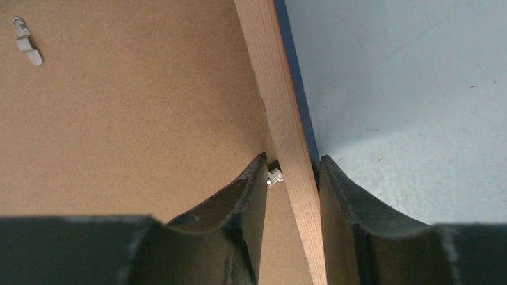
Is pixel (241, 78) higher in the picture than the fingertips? yes
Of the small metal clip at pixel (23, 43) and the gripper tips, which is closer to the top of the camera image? the small metal clip at pixel (23, 43)
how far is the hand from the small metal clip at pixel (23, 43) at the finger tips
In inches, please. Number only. 6.1
